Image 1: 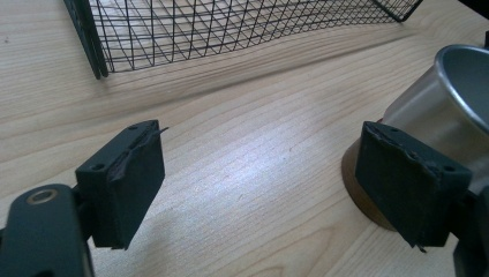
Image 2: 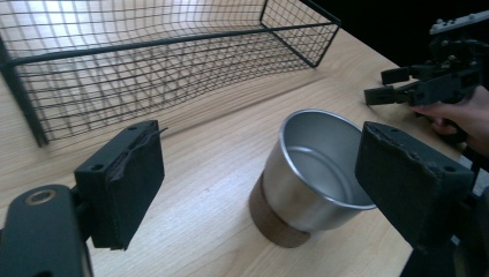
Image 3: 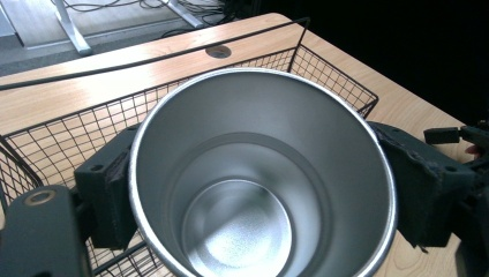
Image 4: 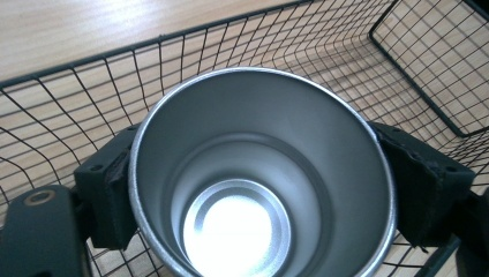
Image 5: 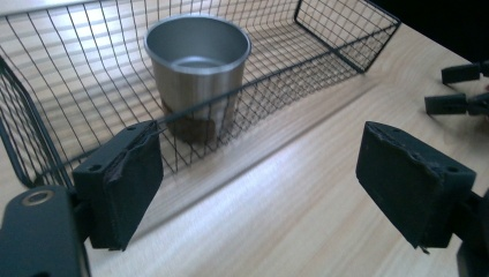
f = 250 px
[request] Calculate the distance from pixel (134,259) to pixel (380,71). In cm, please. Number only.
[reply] 37.3
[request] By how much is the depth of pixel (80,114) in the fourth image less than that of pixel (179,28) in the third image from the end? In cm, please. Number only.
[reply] 152.2
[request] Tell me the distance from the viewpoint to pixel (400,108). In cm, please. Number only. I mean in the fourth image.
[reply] 24.1
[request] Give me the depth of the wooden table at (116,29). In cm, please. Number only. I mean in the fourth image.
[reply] 21.4
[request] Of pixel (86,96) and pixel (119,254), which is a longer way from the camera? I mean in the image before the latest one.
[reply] pixel (86,96)
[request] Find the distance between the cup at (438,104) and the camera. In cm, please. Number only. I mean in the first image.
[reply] 10.1
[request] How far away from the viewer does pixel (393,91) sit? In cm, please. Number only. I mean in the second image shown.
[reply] 33.4
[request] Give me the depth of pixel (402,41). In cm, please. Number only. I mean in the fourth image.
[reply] 28.8
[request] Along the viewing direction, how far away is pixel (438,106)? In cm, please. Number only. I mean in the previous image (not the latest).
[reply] 25.3
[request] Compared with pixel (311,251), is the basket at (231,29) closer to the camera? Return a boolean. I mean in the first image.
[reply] false
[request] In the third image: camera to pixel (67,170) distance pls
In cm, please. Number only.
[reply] 27.1
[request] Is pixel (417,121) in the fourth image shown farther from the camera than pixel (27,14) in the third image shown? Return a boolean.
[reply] false
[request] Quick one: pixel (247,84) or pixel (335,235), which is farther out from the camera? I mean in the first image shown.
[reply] pixel (247,84)
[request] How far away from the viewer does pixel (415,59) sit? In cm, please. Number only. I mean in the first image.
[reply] 28.1
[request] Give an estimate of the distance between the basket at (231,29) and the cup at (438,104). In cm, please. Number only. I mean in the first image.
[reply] 17.9
